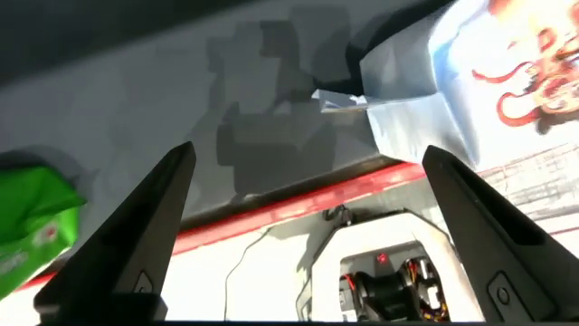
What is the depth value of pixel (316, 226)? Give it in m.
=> 1.155 metres.
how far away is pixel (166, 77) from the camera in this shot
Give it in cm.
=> 21.8 centimetres.
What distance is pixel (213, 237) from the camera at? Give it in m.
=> 0.219 metres.
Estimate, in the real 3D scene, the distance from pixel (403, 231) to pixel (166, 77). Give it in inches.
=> 34.2 inches.
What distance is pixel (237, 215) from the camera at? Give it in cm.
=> 22.1 centimetres.
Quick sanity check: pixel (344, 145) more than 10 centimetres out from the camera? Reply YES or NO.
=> YES.
